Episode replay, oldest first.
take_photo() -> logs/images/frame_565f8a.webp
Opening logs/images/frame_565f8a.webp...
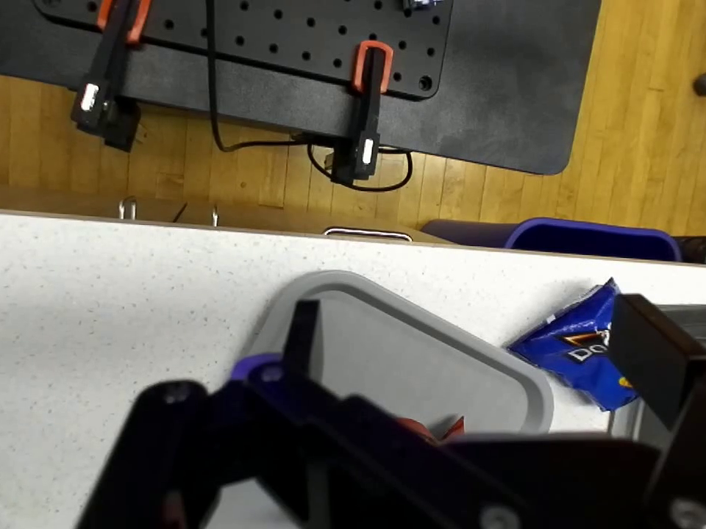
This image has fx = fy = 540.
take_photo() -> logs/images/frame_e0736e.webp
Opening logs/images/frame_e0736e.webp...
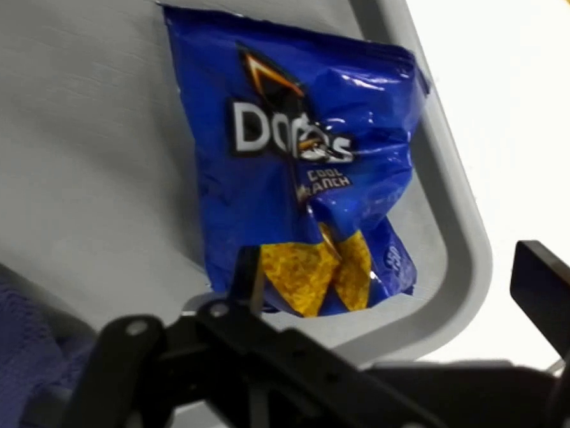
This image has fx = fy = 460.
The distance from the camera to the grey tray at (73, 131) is 23.1 cm.
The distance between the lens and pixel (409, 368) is 9.2 cm.
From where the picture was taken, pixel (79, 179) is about 24.0 cm away.
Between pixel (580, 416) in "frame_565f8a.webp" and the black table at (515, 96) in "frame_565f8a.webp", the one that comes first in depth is the black table at (515, 96) in "frame_565f8a.webp".
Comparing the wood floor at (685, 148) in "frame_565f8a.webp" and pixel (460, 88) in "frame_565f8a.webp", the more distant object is the wood floor at (685, 148) in "frame_565f8a.webp".
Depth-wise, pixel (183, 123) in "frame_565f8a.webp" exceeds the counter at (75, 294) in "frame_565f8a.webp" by 80.8 cm.
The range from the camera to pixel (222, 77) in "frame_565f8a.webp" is 42.7 cm.
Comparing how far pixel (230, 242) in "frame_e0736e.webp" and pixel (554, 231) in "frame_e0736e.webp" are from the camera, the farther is pixel (554, 231) in "frame_e0736e.webp".
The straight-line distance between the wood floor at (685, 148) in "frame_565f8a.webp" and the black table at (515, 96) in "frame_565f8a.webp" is 134.9 cm.
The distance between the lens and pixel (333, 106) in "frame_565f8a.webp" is 45.3 cm.
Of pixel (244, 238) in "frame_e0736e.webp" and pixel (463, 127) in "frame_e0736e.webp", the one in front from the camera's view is pixel (244, 238) in "frame_e0736e.webp".
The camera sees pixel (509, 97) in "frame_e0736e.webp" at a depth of 23.1 cm.
